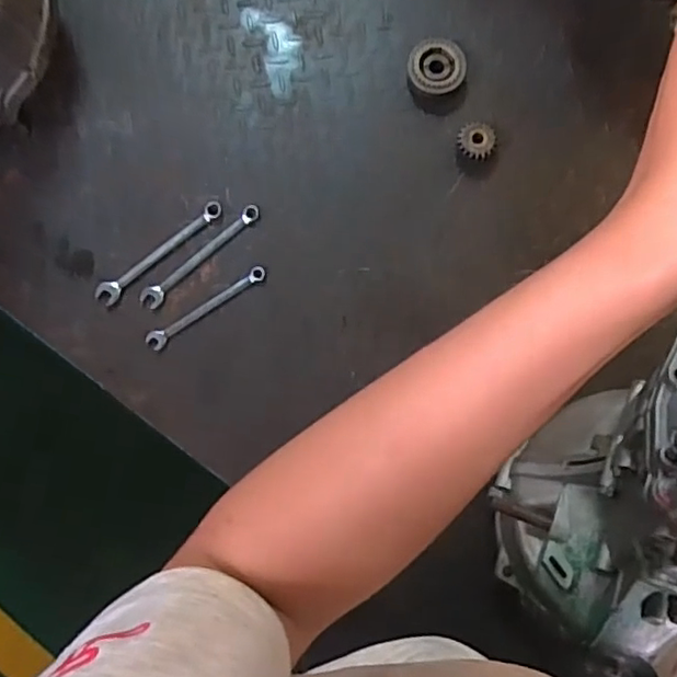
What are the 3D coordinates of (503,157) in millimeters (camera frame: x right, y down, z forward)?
(196, -216, 766)

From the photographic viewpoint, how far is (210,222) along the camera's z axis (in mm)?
765

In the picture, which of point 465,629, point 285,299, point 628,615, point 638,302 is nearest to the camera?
point 638,302

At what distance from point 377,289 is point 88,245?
34.4cm

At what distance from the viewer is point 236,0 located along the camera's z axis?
82.0cm

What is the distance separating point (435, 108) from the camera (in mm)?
786

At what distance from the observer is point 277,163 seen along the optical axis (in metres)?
0.782

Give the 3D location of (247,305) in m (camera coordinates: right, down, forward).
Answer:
(-0.107, -0.039, 0.754)

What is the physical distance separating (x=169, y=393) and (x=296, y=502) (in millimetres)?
489

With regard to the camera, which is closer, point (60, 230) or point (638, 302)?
point (638, 302)

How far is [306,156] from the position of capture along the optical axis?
2.577ft

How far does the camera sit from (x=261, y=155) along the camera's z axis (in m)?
0.783

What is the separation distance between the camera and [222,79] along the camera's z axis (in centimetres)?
80.5

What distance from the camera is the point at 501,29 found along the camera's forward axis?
806mm

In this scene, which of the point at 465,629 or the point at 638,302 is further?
the point at 465,629

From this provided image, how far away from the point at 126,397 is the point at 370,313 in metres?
0.292

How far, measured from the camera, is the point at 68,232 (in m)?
0.767

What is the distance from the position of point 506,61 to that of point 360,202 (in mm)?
251

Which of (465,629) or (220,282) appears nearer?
(465,629)

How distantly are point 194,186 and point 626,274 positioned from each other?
0.639 meters

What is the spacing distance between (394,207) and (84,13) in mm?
462

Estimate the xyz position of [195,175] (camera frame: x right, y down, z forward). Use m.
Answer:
(-0.171, -0.195, 0.779)

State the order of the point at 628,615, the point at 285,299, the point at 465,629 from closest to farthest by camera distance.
the point at 628,615
the point at 465,629
the point at 285,299
